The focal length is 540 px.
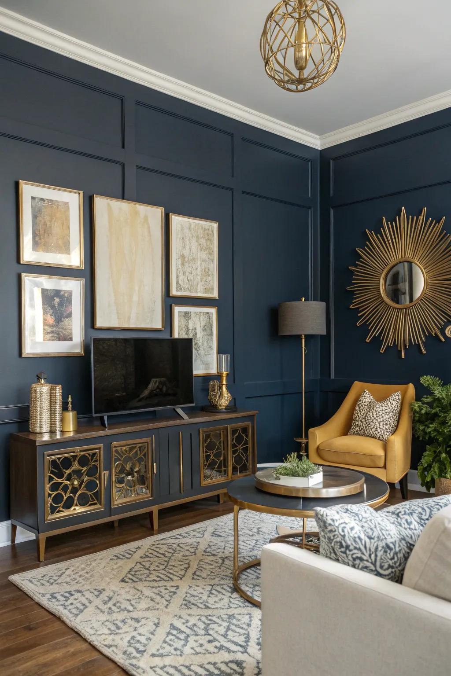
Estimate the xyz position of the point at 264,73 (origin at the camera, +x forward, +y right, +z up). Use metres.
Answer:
(4.15, 0.30, 2.04)

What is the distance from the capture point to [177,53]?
3.85 metres

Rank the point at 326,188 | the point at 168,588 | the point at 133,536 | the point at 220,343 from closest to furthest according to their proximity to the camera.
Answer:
the point at 168,588 < the point at 133,536 < the point at 220,343 < the point at 326,188

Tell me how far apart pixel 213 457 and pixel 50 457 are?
4.31 ft

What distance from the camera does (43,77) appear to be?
3.57 m

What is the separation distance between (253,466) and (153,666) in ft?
7.72

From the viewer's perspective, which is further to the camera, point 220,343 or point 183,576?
point 220,343

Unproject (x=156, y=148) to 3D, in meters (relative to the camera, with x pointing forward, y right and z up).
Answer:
(4.20, -0.54, 1.48)

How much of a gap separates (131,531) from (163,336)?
147 cm

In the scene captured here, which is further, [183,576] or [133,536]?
[133,536]

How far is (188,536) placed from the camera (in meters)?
3.39

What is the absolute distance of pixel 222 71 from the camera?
13.5 feet

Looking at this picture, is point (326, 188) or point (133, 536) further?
point (326, 188)

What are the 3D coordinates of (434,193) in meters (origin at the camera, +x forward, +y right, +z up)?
(4.65, 1.80, 1.24)

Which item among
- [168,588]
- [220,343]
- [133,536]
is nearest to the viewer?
[168,588]

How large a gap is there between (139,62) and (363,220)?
8.10 feet

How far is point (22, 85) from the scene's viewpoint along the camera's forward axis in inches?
136

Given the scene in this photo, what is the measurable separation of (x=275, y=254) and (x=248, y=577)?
316 centimetres

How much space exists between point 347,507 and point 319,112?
418 cm

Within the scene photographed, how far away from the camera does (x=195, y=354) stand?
14.5 feet

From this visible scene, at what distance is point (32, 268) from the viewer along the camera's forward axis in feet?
11.4

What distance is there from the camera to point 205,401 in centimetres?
449

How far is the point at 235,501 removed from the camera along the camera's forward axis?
8.29ft
